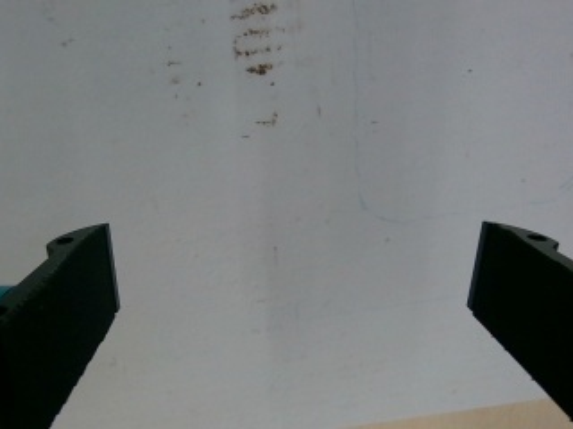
1. Work out how far the surface at 416,154 is from the camera's viewpoint. (Unit: cm)
Around 28.5 centimeters
2. distance camera the surface at 99,120
(Unit: cm)
Around 24.0 centimeters
3. Who is nearer to the camera, the surface at 40,208 or the surface at 466,412?
The surface at 40,208
4. Let me check the distance from the surface at 147,245 to the surface at 364,77. (Unit: cm)
Around 18.8 centimeters
5. Give me the direct distance from the surface at 470,106 to the surface at 99,120. (Unit: cm)
Around 25.0 centimeters
6. Give me the depth of the surface at 470,106. (Unit: cm)
Around 28.1 centimeters
7. How much distance lies between the surface at 416,154 and the surface at 40,208, point to point, in cm?
Around 26.4 centimeters
